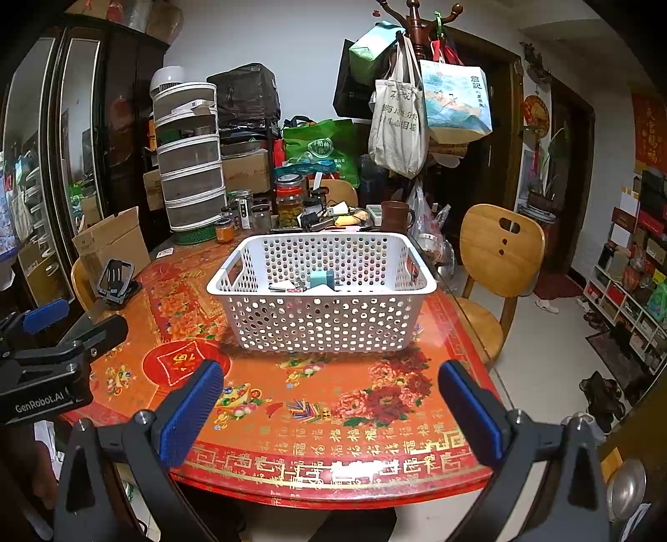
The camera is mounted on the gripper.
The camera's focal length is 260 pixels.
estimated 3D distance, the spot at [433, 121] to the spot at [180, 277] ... 99 centimetres
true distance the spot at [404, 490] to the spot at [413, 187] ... 110 centimetres
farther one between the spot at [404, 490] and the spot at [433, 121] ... the spot at [433, 121]
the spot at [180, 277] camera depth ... 64 centimetres
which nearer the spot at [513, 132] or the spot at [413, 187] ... the spot at [413, 187]
